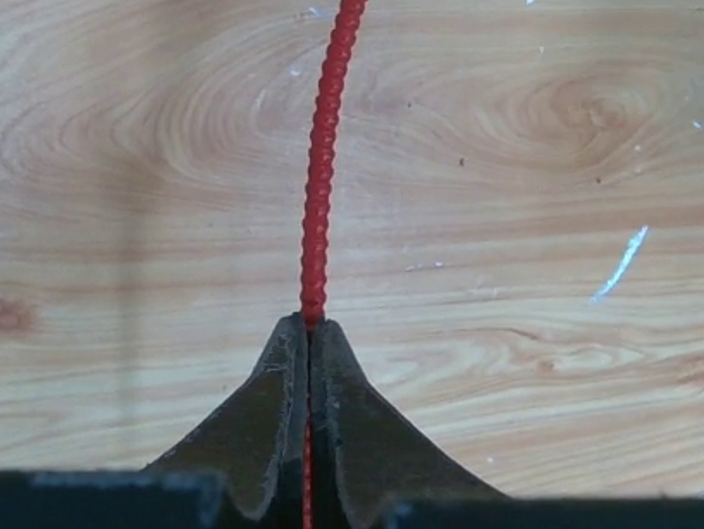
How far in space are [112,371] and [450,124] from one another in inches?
5.11

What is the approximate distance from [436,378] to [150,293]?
10.4 centimetres

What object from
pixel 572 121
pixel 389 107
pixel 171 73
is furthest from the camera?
pixel 572 121

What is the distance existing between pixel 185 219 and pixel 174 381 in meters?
0.05

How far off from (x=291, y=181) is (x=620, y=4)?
122 millimetres

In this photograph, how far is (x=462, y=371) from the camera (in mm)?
267

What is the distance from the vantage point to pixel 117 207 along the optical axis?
0.21 meters

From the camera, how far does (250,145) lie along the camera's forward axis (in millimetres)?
218

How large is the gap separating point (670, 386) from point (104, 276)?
22.1 cm

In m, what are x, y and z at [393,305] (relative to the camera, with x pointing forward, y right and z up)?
(0.250, 0.013, -0.014)

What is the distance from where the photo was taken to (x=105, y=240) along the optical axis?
0.21 meters

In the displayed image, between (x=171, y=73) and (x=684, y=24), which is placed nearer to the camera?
(x=171, y=73)

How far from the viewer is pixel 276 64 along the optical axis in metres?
0.21

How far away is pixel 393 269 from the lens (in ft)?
0.81

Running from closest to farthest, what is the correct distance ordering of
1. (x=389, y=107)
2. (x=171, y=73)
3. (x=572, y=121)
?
(x=171, y=73) < (x=389, y=107) < (x=572, y=121)

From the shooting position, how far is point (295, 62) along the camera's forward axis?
215 mm

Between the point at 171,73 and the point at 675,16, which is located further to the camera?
the point at 675,16

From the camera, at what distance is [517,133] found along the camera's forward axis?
24.5 cm

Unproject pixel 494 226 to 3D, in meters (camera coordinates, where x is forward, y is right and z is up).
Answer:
(0.253, 0.048, 0.013)

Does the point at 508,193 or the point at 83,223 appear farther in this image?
the point at 508,193

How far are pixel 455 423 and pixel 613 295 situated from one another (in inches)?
2.94

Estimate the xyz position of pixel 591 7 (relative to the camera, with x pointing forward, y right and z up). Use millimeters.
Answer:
(240, 76, 82)

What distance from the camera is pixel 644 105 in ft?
0.84
